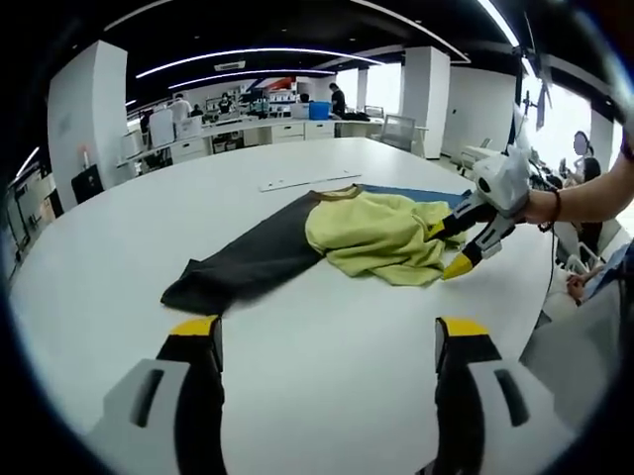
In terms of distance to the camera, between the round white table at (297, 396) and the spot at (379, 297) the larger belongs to the spot at (379, 297).
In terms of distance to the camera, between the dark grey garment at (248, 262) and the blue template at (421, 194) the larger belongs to the blue template.
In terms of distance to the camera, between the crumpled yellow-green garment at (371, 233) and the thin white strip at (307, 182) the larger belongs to the thin white strip.
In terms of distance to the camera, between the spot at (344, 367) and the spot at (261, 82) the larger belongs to the spot at (261, 82).
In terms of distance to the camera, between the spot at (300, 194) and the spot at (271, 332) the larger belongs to the spot at (300, 194).
